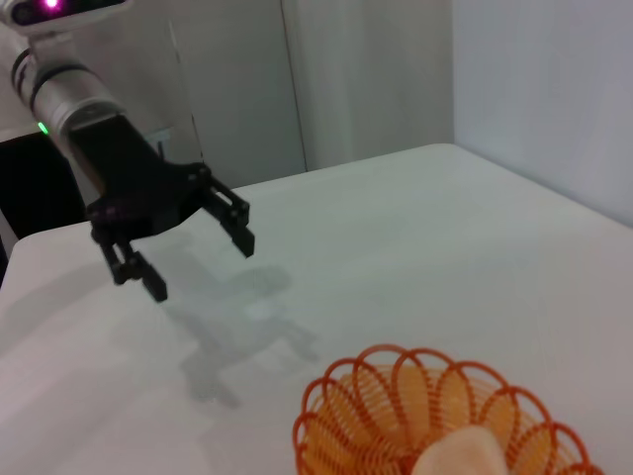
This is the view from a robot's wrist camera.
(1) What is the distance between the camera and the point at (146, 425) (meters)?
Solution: 0.422 meters.
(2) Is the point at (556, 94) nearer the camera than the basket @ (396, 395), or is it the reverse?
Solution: The basket @ (396, 395).
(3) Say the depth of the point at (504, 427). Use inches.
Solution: 13.3 inches.
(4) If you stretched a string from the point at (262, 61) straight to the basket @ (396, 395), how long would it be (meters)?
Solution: 1.768 meters.
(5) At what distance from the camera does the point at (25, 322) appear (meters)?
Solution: 0.561 meters.
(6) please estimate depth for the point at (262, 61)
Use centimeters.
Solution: 198.3 centimeters.
